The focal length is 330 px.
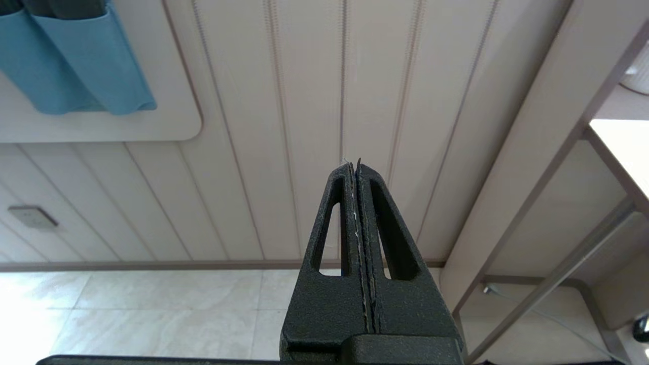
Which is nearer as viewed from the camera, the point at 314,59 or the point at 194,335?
the point at 314,59

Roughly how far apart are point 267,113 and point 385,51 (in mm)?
266

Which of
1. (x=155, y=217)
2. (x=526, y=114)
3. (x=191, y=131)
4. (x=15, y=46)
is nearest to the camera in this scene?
(x=15, y=46)

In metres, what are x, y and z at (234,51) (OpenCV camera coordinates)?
(-0.165, -0.245, 0.600)

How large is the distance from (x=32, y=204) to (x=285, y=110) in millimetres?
794

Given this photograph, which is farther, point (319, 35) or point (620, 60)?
point (319, 35)

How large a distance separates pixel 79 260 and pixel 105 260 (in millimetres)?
97

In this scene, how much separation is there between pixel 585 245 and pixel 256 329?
34.33 inches

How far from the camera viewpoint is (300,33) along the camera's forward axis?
57.7 cm

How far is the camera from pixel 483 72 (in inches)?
24.83

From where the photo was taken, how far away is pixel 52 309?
3.594 ft

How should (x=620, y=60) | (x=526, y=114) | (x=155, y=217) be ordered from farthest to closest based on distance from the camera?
(x=155, y=217) > (x=526, y=114) > (x=620, y=60)

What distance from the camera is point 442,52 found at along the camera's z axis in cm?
60.3

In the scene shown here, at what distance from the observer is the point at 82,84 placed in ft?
2.010

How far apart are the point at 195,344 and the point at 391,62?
95.4 cm

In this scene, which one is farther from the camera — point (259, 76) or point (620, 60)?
point (259, 76)

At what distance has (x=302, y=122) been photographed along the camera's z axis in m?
0.718

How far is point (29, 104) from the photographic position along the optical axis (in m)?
0.657

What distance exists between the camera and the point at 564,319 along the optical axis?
103.1 cm

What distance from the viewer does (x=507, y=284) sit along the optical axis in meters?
1.116

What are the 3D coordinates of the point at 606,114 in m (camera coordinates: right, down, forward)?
(0.423, -0.108, 0.491)

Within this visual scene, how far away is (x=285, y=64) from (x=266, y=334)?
79.2cm

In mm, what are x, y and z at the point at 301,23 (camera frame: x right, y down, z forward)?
(-40, -280, 564)
